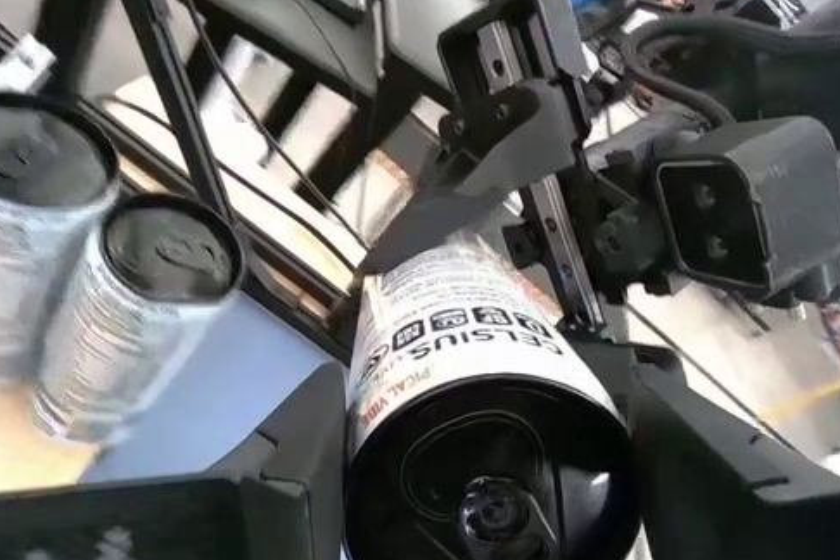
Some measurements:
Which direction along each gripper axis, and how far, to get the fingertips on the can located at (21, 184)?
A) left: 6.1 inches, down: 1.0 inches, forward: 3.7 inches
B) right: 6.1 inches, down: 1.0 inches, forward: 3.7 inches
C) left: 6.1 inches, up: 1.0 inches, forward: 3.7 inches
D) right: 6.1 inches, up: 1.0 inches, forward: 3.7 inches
C) left: 6.1 inches, up: 1.0 inches, forward: 3.7 inches
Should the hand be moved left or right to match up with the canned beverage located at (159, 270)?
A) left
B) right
A) left
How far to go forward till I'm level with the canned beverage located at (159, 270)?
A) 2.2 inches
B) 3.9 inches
B) 3.9 inches
